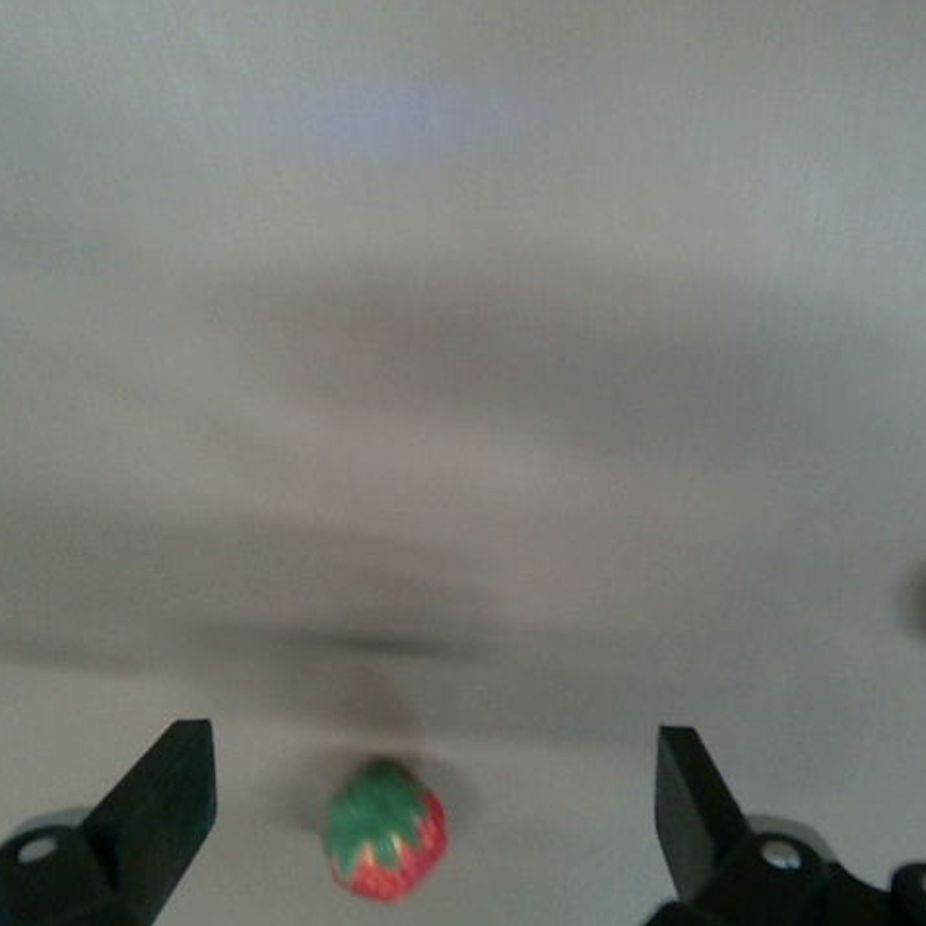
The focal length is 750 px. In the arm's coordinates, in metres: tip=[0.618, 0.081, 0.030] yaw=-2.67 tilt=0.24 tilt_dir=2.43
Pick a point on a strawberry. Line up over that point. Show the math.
Strawberry: pixel (385, 841)
Spot straight below the gripper: (437, 648)
Error right in the picture ≈ -0.015 m
Error up in the picture ≈ -0.041 m
Picture right, in the arm's axes = (cos(yaw), sin(yaw)) = (cos(-2.67), sin(-2.67)) = (-0.891, -0.454)
Picture up, in the arm's axes = (-sin(yaw), cos(yaw)) = (0.454, -0.891)
Move = error right · picture right + error up · picture up = -0.015 · (-0.891, -0.454) + (-0.041) · (0.454, -0.891) = (-0.005, 0.043) m
Goal = tip + move = (0.618, 0.081) + (-0.005, 0.043) = (0.613, 0.124) m
Length of the move = √((-0.005)² + 0.043²) = 0.043 m
Lined up before the move (within 0.02 m)? 0.043 ≥ 0.02, so no
